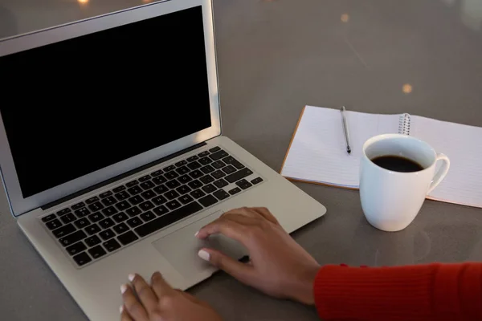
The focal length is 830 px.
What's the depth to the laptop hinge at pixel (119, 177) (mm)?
Looking through the camera, the laptop hinge at pixel (119, 177) is about 1120 mm away.
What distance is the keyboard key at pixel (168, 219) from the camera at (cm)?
The keyboard key at pixel (168, 219) sits 104 cm from the camera.
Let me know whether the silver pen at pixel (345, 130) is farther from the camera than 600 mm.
yes
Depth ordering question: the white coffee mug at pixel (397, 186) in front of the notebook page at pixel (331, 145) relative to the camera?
yes
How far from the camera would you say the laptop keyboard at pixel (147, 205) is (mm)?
The distance from the camera to the laptop keyboard at pixel (147, 205) is 1061 mm.
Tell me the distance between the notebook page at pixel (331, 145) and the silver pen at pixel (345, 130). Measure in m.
Measured in 3D, the distance from the notebook page at pixel (331, 145) to the silver pen at pixel (345, 130) is 0.04 m.
